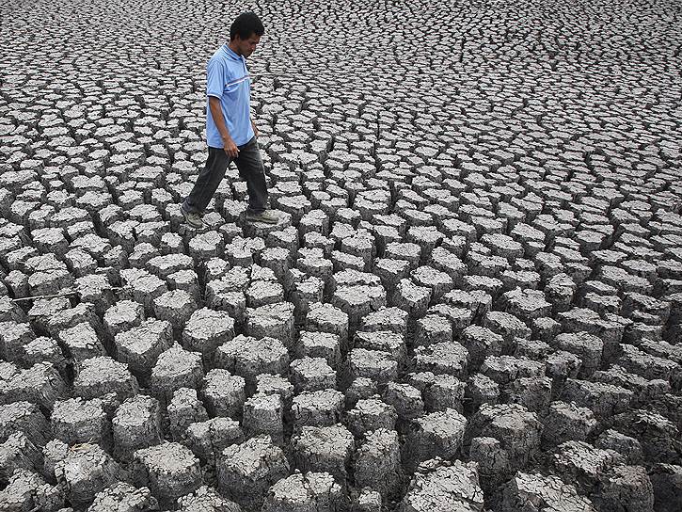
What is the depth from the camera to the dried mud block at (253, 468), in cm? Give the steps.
Edges: (271, 440), (225, 495)
True size across the view ≈ 23.1 cm
Size in pixels = √((271 − 225)² + (495 − 440)²) = 72 px
Focal length ≈ 560 px
Distance = focal length × true size / size in pixels = 560 × 23.1 / 72 = 179.7 cm
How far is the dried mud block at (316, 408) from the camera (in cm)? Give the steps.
Edges: (289, 411), (343, 406)
True size across the view ≈ 19.3 cm
Size in pixels = √((343 − 289)² + (411 − 406)²) = 54 px
Distance = focal length × true size / size in pixels = 560 × 19.3 / 54 = 200.1 cm
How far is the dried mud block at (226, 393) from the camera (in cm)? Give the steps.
Edges: (222, 369), (222, 417)
True size across the view ≈ 17.4 cm
Size in pixels = 417 − 369 = 48 px
Distance = focal length × true size / size in pixels = 560 × 17.4 / 48 = 203.0 cm
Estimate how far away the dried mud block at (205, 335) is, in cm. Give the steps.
Edges: (181, 332), (235, 332)
True size across the view ≈ 22.5 cm
Size in pixels = 235 − 181 = 54 px
Distance = focal length × true size / size in pixels = 560 × 22.5 / 54 = 233.3 cm
